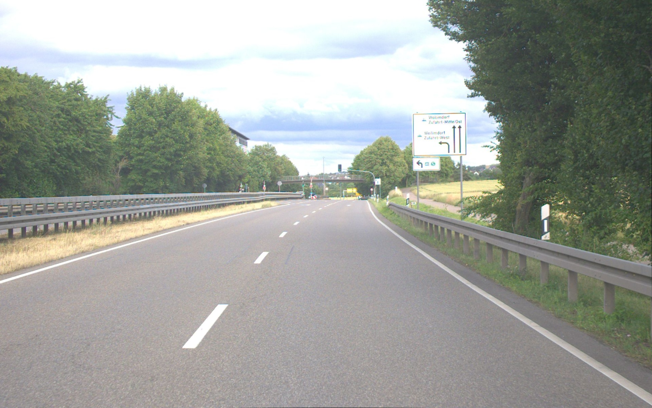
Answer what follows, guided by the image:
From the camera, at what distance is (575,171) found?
28.8 meters

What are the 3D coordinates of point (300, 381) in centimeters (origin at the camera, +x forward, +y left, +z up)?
(917, 19, -142)

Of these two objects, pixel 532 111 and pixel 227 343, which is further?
pixel 532 111

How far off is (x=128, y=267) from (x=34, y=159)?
5305 cm

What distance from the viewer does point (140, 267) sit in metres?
21.1

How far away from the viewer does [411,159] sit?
178 feet

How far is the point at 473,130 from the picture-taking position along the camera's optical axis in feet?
177

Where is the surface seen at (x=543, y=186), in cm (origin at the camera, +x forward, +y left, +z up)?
(2917, -552, 32)

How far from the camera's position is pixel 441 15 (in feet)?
101

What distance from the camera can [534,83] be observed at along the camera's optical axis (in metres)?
31.8

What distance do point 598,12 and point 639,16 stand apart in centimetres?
252

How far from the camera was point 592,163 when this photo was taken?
27.9m

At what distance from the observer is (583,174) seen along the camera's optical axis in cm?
2943

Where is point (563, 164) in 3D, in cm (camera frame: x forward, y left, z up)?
(3344, -689, 100)

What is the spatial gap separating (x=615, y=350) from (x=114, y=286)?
336 inches

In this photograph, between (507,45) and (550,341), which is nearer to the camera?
(550,341)

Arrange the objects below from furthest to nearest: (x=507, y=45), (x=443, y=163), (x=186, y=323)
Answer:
(x=443, y=163) → (x=507, y=45) → (x=186, y=323)

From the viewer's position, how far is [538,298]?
52.6ft

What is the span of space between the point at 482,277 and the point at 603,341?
7985 millimetres

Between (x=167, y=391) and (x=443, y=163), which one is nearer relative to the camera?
(x=167, y=391)

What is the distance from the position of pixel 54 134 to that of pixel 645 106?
60.5m

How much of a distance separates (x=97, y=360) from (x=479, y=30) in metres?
24.3

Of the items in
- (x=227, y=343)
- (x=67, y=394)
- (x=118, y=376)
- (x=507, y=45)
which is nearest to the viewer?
(x=67, y=394)
